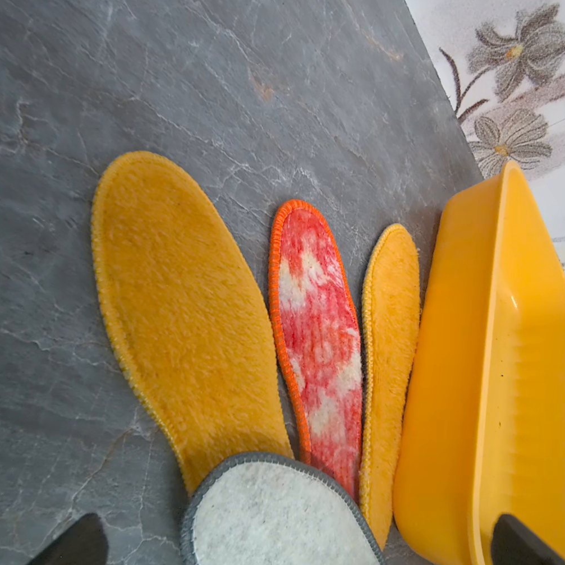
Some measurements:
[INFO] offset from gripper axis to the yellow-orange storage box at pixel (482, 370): 121mm to the right / 53mm down
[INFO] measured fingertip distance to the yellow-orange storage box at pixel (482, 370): 200mm
